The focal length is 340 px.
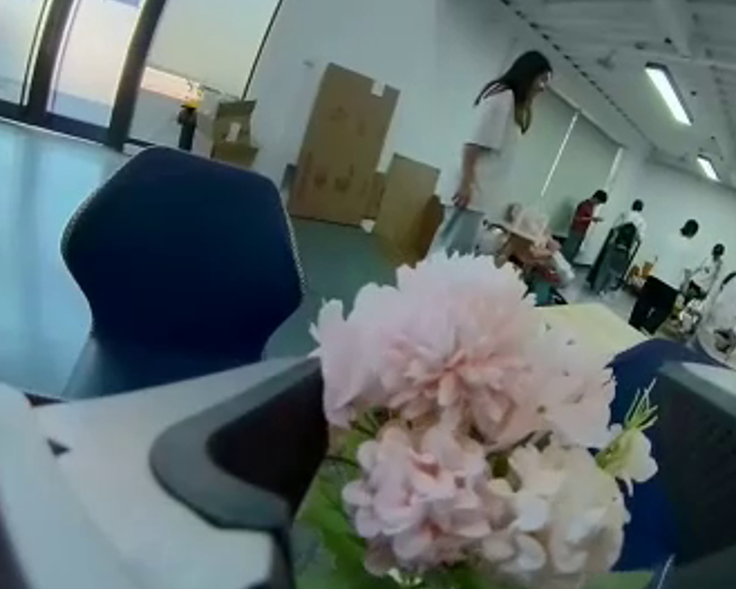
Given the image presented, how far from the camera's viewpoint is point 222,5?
2.287m

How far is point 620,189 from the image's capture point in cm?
413.8

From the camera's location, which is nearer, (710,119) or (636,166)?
(710,119)

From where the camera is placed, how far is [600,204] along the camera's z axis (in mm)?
4190

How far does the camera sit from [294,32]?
237.6 centimetres

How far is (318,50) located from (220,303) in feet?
8.862

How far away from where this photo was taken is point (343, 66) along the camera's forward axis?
2.627m

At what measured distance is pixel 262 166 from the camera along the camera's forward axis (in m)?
2.938

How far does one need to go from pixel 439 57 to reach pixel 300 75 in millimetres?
1378

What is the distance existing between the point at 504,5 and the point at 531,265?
10.045 ft

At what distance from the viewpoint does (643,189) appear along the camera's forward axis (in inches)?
170.28

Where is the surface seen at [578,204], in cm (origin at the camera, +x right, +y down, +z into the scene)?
(344.2, -139.4, 472.4)

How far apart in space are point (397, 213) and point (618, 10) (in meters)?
2.980

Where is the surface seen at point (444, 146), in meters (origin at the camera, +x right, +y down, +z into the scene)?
(0.774, -1.607, 3.410)

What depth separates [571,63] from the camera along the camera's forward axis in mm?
3139

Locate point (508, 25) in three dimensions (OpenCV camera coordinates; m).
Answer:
(1.368, -2.915, 2.702)

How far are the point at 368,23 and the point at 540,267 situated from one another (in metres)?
3.245

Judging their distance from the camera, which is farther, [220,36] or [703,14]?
[220,36]

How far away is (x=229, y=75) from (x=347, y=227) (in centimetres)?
179.4

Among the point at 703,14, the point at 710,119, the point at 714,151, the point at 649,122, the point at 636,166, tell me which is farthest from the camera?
the point at 636,166

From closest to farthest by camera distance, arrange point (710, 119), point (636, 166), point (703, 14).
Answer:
point (703, 14) → point (710, 119) → point (636, 166)

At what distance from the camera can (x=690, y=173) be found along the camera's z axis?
3579 millimetres

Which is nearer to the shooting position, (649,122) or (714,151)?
(714,151)
